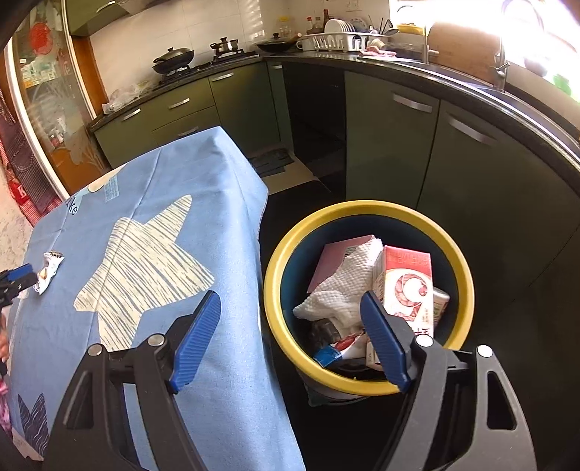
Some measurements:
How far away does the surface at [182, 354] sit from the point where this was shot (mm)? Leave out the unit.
69
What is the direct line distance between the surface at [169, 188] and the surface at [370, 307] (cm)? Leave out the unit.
31.5
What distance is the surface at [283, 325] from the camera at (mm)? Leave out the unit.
203
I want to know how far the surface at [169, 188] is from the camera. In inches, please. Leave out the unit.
11.9
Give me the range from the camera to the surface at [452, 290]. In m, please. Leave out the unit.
0.211
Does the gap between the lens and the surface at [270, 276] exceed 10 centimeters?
Yes
